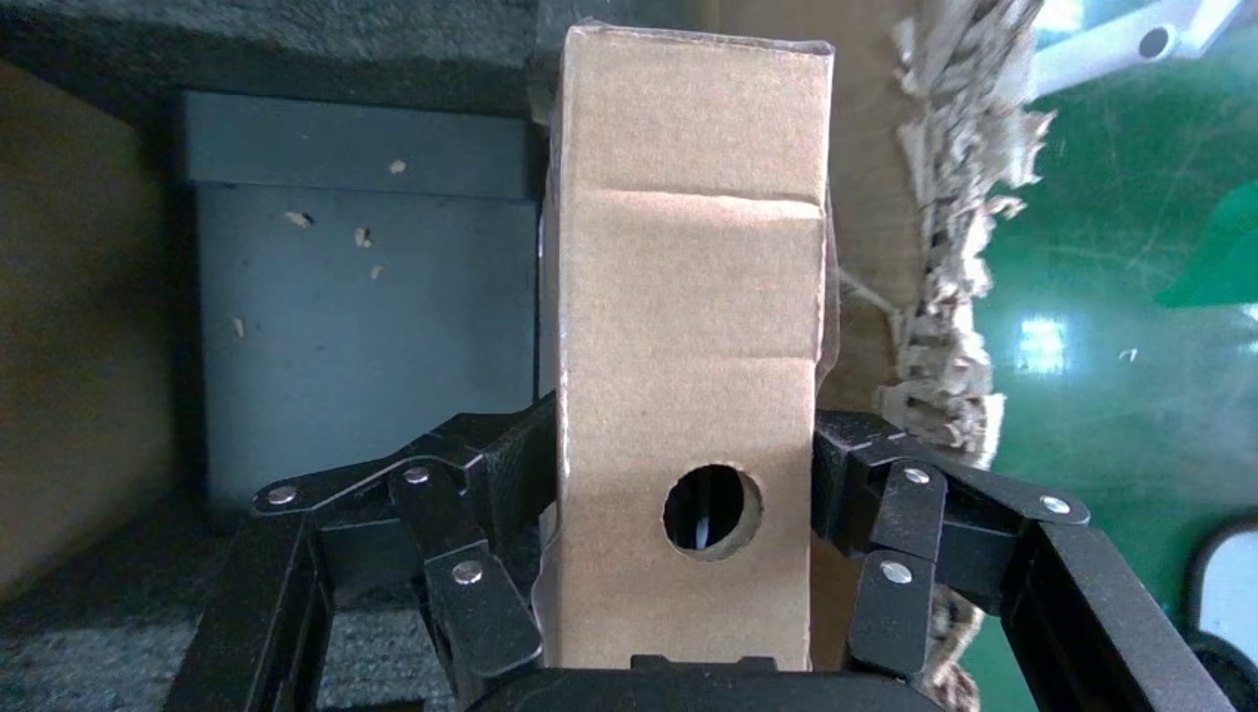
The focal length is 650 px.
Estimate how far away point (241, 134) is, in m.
0.301
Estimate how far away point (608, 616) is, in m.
0.128
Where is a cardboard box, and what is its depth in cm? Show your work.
Location: (683, 281)
Endpoints: (555, 345), (819, 352)
Span in the image = √((819 − 555)² + (352 − 345)²) = 264 px
Physical span ≈ 5.2 cm
Distance from the camera = focal length × physical span / span in the image = 650 × 5.2 / 264 = 12.8 cm
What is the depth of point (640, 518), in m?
0.128
